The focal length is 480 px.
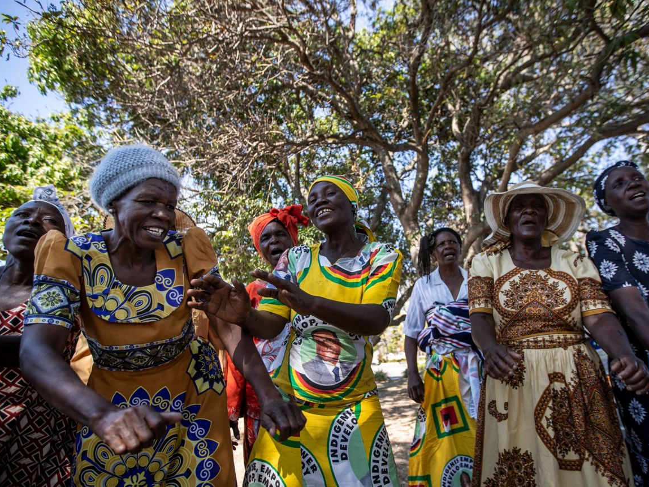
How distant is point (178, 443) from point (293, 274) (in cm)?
105

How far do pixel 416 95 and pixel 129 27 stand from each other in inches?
188

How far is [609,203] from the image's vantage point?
319cm

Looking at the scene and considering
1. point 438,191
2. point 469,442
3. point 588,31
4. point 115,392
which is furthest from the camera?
point 438,191

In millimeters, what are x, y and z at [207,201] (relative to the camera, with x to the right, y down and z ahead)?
(-2082, -756, 8520)

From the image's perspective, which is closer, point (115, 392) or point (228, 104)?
point (115, 392)

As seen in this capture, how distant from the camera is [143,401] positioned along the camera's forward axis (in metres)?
1.88

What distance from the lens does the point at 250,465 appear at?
231cm

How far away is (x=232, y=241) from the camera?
8.51m

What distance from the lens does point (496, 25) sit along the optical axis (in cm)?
763

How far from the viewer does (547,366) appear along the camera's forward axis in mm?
2659

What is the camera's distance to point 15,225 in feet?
8.48

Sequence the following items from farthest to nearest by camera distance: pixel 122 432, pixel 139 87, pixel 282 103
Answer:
pixel 282 103 > pixel 139 87 > pixel 122 432

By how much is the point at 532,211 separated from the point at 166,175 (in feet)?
7.10

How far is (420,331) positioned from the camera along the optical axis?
436cm

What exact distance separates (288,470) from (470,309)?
4.72ft

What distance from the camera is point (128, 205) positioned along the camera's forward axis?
196 centimetres

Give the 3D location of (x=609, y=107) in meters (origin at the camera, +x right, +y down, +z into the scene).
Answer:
(4.12, -1.97, 6.99)

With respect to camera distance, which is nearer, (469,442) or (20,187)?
(469,442)

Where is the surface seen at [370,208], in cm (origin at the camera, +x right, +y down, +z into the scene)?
(109, -84, 1155)

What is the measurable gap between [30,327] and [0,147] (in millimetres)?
9465

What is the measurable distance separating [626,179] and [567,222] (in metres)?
0.43
